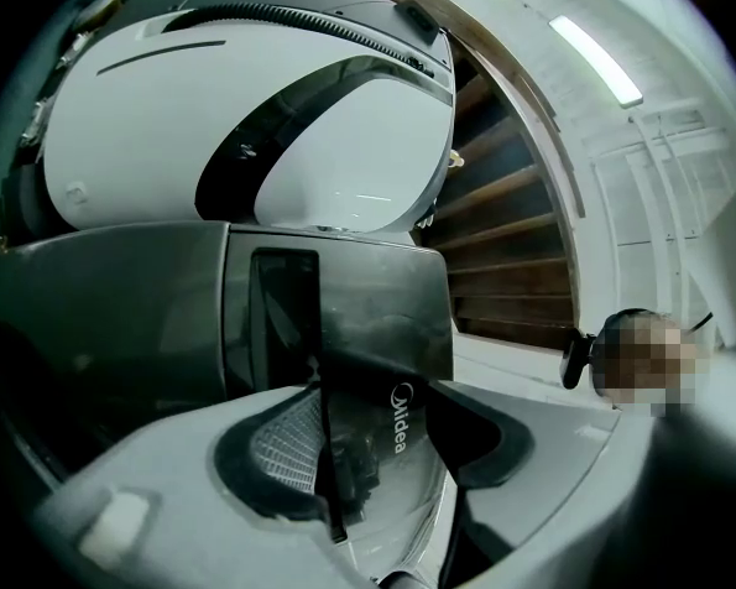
<question>how about pixel (x=363, y=139), is it farther than 4.5 inches from the camera</question>
<answer>Yep.</answer>
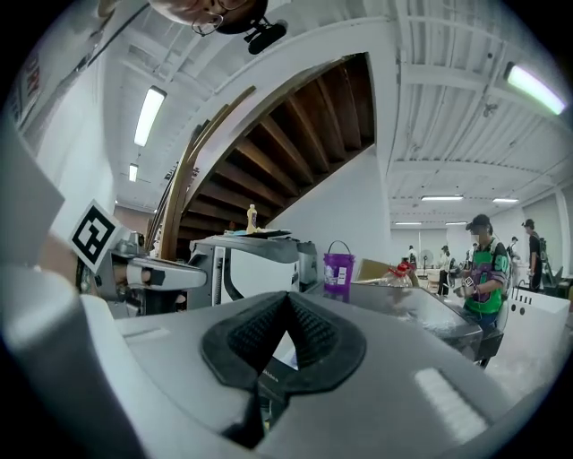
<question>how about pixel (x=317, y=244), is it farther than 100 inches from the camera</question>
<answer>Nope.</answer>
